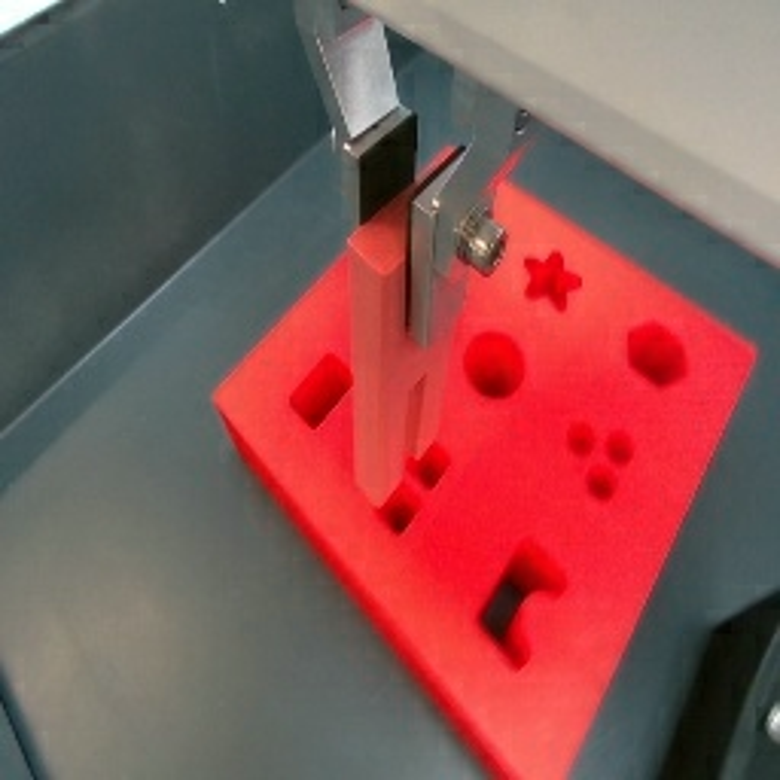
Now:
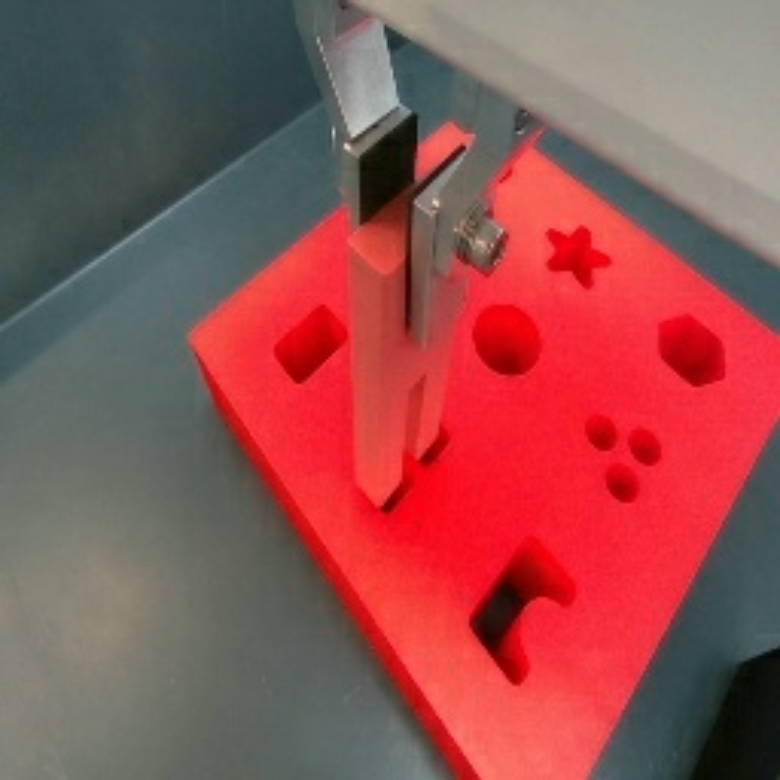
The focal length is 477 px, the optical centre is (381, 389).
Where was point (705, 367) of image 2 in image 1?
[669, 368]
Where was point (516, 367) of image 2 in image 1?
[503, 390]
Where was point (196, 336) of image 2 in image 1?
[218, 393]
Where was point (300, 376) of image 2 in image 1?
[314, 422]
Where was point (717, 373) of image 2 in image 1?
[680, 372]
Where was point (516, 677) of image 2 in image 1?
[520, 662]
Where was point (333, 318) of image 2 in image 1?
[340, 365]
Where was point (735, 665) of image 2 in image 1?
[711, 630]
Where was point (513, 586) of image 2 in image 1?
[513, 584]
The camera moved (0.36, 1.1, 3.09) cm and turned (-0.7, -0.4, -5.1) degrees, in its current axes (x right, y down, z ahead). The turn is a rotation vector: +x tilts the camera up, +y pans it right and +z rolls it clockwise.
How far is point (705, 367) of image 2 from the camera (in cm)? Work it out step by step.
In image 1: (669, 368)
Lens distortion: small
Corrected for the turn = (669, 368) rotated by (0.7, 0.4, 5.1) degrees = (675, 388)
Parallax in x = 675 − 705 = -30 px
Pixels from centre = 675 − 381 = 294 px
Depth = (focal length × move right − pixels from centre × move ahead) / parallax = (477 × 0.36 − 294 × 3.09) / (-30) = (171.72 − 908.46) / (-30) = -736.74 / (-30) = 24.6 cm
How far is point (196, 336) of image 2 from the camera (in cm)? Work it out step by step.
In image 1: (218, 393)
Lens distortion: small, but non-square pixels can throw off triangulation
Depth ≈ 24.5 cm
